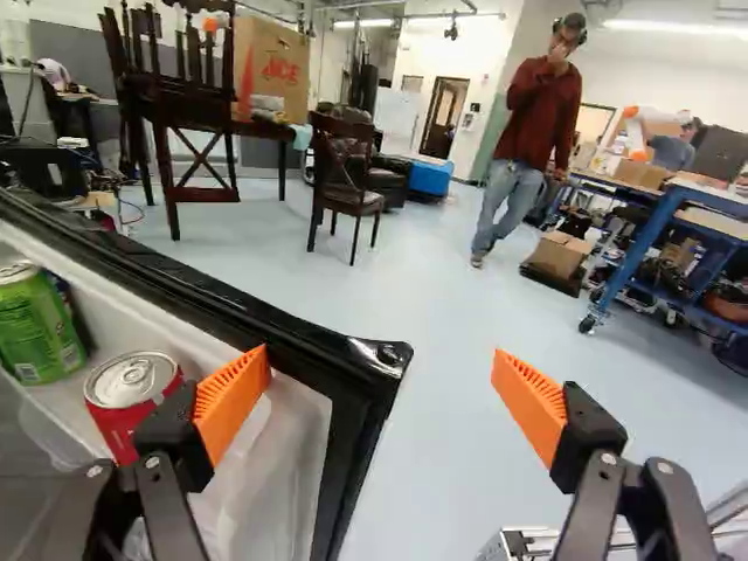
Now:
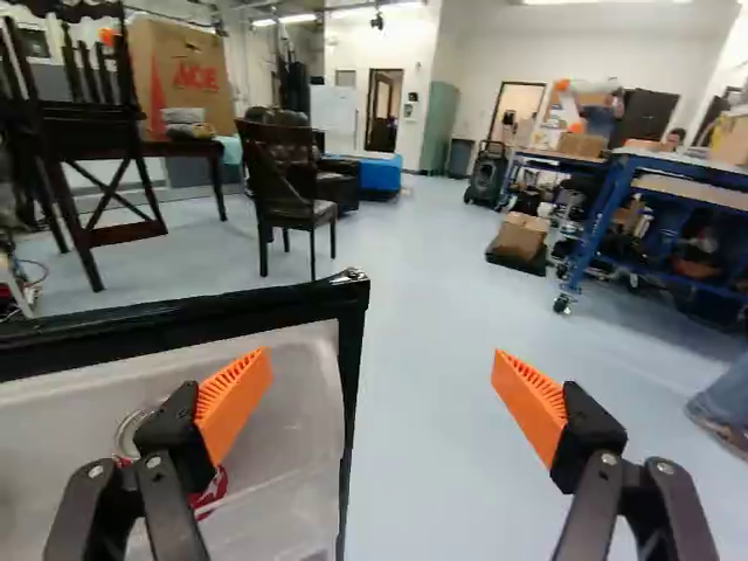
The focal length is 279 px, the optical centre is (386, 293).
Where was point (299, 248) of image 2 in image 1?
[344, 231]
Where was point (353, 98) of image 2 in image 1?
[416, 103]
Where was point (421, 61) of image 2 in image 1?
[489, 73]
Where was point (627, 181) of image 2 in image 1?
[669, 211]
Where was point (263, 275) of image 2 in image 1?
[309, 250]
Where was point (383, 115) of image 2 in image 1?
[443, 122]
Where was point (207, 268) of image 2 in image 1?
[263, 237]
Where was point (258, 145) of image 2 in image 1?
[326, 136]
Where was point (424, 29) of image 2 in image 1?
[498, 43]
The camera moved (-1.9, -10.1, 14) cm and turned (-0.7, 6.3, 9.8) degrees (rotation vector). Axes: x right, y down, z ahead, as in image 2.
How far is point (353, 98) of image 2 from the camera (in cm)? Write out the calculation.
Same point in image 1: (416, 103)
Lens distortion: small
Without the rotation = (416, 103) rotated by (0.7, -6.3, -9.8) degrees = (352, 98)
Disparity in x = 352 - 353 = -1 px, too small to triangulate
Depth by eye ~ 648.0 cm
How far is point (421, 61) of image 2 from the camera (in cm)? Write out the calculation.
Same point in image 1: (489, 73)
Lens distortion: small
Without the rotation = (489, 73) rotated by (0.7, -6.3, -9.8) degrees = (418, 62)
Disparity in x = 418 - 421 = -3 px, too small to triangulate
Depth by eye ~ 571.7 cm
